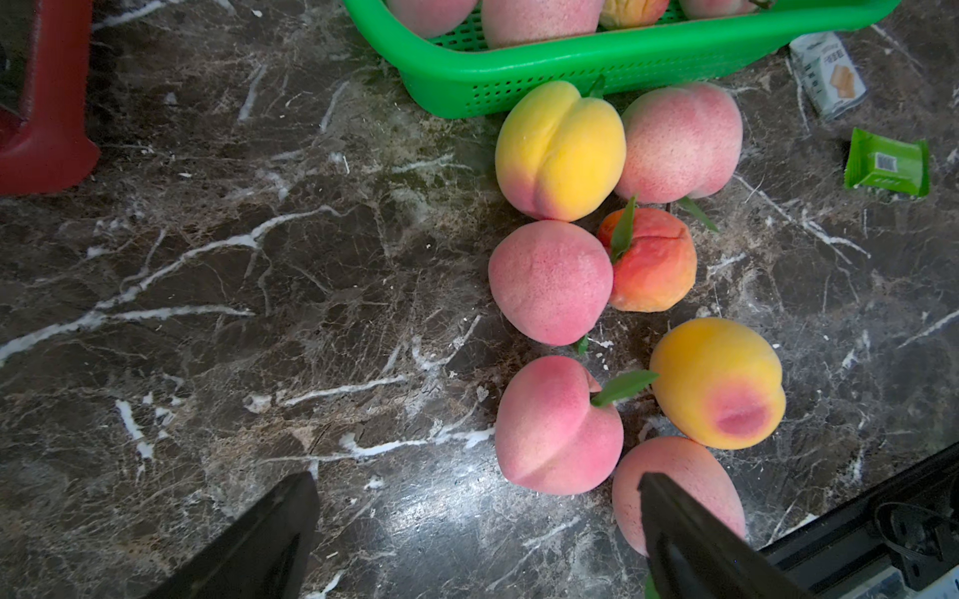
Prompt: To back away from the leaf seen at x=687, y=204, should the gripper move toward the left or right side of the image? Return JSON.
Response: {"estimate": "left"}

Prompt: If a spotlight crossed the photo starting at the right edge, would it light the leaf after or before lighting the centre? Return JSON.
Response: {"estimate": "before"}

Prompt: To centre the peach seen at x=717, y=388 in the frame, would a right or left pan of the camera help? Return JSON.
Response: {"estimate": "right"}

